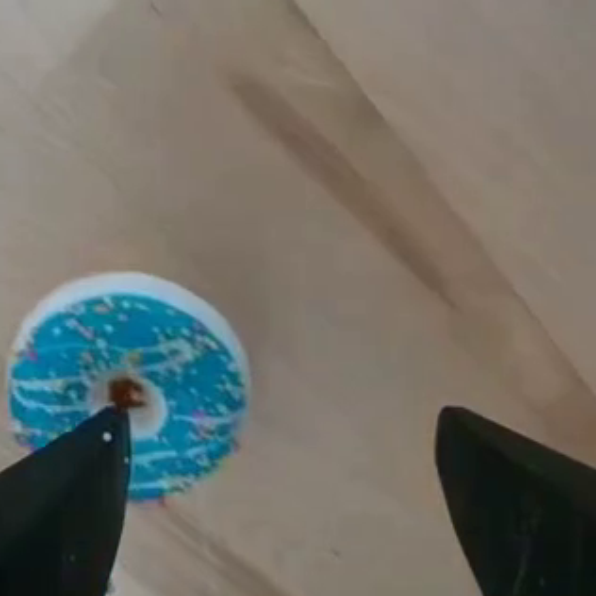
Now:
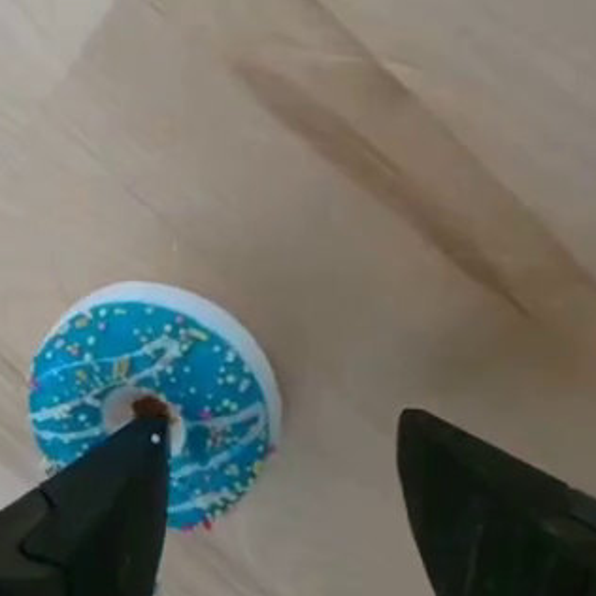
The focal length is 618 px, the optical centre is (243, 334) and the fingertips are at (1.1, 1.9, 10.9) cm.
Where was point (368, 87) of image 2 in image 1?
[350, 112]
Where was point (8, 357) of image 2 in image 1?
out of view
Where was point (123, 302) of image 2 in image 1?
[138, 297]
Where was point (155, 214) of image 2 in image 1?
[137, 208]
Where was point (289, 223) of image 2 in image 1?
[266, 225]
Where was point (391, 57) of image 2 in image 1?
[372, 88]
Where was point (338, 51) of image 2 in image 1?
[326, 77]
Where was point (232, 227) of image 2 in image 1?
[213, 225]
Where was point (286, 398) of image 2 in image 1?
[257, 391]
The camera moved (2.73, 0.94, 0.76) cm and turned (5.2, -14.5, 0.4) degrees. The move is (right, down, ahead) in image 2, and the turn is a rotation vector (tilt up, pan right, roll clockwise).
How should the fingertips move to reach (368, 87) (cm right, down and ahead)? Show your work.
Match in image 1: (350, 112)
Lens distortion: small
Without the rotation = (350, 112) rotated by (-5.2, 14.5, -0.4) degrees = (515, 158)
Parallax in x = 515 - 368 = 147 px
Pixels from centre = 515 - 243 = 272 px
Depth = (focal length * move right - pixels from centre * move ahead) / parallax = (618 * 2.73 - 272 * 0.76) / 147 = (1687.14 - 206.72) / 147 = 1480.42 / 147 = 10.1 cm
Right of the camera = (x - centre x) * depth / focal length = (368 - 243) * 10.1 / 618 = 2.0 cm
Down from the camera = (y - centre y) * depth / focal length = (87 - 334) * 10.1 / 618 = -4.0 cm
From the fingertips = (right, down, depth) - fingertips = (2.0, -4.0, 10.1) - (1.1, 1.9, 10.9) = (0.9, -5.9, -0.8) cm
Would closing now pinch that exact spot? no
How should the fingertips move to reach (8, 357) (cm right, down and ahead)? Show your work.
Match in image 1: out of view, so can't triangulate
Depth ~ 13.4 cm
Right of the camera = (x - centre x) * depth / focal length = (8 - 243) * 13.4 / 618 = -5.1 cm
Down from the camera = (y - centre y) * depth / focal length = (357 - 334) * 13.4 / 618 = 0.5 cm
From the fingertips = (right, down, depth) - fingertips = (-5.1, 0.5, 13.4) - (1.1, 1.9, 10.9) = (-6.2, -1.4, 2.5) cm
Would closing now pinch that exact spot? no
